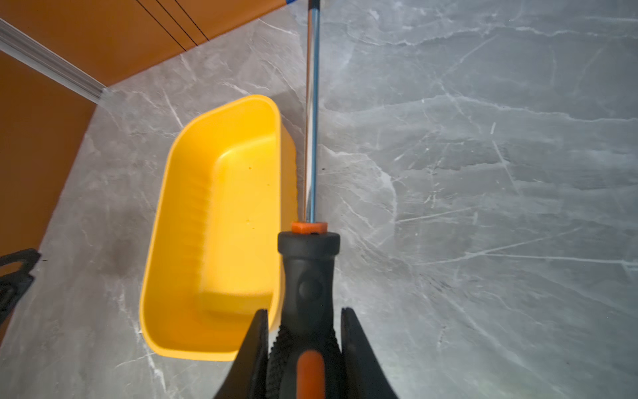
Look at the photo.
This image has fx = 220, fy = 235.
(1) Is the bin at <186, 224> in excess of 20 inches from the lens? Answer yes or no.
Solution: No
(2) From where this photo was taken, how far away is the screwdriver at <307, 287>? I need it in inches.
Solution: Around 2.8 inches
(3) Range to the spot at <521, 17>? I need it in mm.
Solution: Around 229 millimetres
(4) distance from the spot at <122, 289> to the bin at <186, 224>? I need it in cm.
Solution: Around 17.6 centimetres
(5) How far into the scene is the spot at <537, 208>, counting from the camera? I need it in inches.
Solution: Around 7.0 inches
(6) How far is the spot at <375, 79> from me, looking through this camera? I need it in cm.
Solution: Around 27.7 centimetres
